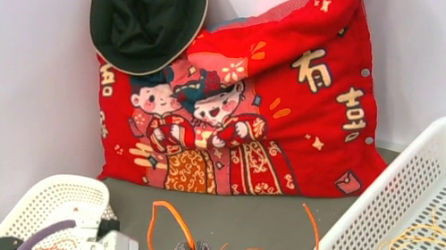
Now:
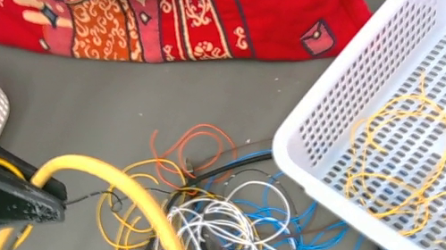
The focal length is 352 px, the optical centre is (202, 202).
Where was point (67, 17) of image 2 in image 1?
[164, 163]
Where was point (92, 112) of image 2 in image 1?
[176, 229]
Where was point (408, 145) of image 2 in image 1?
out of view
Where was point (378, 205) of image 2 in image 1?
out of view
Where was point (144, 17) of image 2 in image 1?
[219, 165]
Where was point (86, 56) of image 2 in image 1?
[174, 188]
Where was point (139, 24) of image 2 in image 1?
[215, 169]
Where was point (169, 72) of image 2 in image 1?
[235, 202]
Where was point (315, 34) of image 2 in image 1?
[346, 180]
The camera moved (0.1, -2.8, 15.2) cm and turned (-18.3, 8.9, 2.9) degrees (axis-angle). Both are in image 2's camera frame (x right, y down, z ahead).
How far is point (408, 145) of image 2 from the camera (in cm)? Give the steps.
In image 1: out of view, so can't triangulate
Estimated depth ~ 41.8 cm
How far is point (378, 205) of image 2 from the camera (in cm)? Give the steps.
In image 1: out of view, so can't triangulate
Estimated depth ~ 41.0 cm
